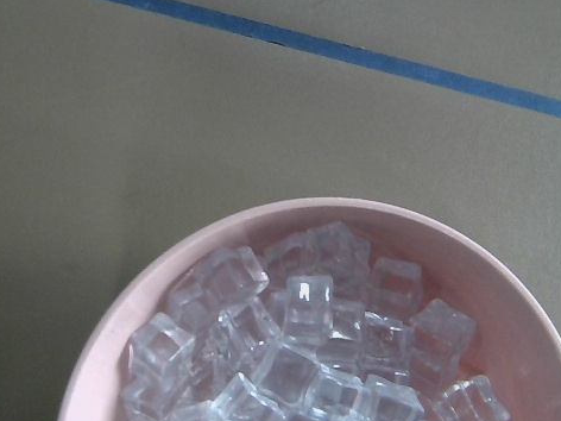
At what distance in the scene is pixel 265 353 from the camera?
243 millimetres

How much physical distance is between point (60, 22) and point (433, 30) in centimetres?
21.5

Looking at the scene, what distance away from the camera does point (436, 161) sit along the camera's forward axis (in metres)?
0.318

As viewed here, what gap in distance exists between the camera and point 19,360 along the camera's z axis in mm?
294

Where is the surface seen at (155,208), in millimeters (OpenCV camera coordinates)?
(-70, -1, 305)

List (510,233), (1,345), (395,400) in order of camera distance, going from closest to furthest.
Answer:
(395,400) < (1,345) < (510,233)

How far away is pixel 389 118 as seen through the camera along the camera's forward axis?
1.043 feet

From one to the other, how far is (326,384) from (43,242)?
0.171 metres

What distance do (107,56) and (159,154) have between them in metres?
0.063

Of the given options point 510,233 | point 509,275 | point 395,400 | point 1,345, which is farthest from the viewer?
point 510,233

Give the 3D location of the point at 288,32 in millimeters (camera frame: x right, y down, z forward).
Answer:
(4, -103, 317)

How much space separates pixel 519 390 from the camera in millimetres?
244

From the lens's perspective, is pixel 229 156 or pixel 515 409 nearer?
pixel 515 409

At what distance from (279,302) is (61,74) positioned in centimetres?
18.0

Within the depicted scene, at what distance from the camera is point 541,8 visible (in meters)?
0.329

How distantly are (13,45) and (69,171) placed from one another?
7.8cm

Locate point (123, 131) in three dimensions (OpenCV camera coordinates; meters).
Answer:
(-0.088, -0.044, 0.306)

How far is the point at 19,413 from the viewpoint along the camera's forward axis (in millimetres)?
292

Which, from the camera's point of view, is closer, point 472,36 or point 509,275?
point 509,275

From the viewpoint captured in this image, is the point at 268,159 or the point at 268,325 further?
the point at 268,159

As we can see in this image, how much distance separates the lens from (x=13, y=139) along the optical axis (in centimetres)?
30.2

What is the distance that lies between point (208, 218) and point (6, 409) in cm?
14.8

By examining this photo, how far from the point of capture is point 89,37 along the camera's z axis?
0.309 m
